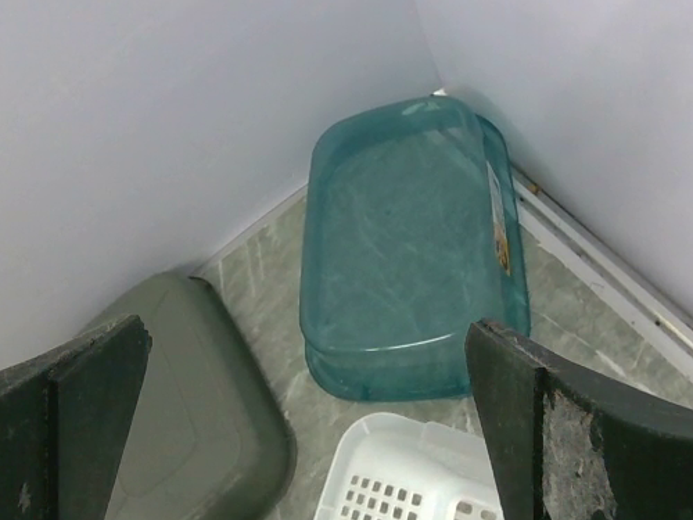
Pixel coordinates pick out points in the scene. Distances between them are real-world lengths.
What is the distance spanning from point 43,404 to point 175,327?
583mm

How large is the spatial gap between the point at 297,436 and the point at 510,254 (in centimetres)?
30.3

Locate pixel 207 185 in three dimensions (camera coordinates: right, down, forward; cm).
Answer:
(-17.5, -9.4, 67.8)

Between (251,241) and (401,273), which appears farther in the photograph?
(251,241)

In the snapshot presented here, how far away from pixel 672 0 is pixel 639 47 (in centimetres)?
4.8

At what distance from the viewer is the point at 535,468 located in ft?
0.352

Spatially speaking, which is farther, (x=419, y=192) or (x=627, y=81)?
(x=419, y=192)

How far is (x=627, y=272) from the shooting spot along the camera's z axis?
562 mm

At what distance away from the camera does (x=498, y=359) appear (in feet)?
0.420

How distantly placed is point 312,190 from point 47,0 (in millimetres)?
336

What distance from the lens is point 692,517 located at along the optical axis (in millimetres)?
65

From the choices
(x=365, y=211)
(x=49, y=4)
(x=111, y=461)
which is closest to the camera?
(x=111, y=461)

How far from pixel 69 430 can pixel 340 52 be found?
61.0cm

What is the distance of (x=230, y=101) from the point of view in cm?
61.7

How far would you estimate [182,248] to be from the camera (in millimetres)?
728

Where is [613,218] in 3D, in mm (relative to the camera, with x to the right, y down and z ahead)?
(266, -41, 551)

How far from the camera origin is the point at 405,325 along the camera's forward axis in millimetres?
534

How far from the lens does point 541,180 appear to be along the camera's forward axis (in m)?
0.649

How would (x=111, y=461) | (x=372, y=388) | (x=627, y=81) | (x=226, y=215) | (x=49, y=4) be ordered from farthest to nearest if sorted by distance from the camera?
(x=226, y=215), (x=372, y=388), (x=49, y=4), (x=627, y=81), (x=111, y=461)

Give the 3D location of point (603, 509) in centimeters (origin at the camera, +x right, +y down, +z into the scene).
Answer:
(3.9, 3.8, 8.3)

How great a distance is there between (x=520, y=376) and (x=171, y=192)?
0.609 metres

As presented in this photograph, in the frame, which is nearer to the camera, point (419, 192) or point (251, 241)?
point (419, 192)

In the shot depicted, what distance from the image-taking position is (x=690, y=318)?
0.530 metres
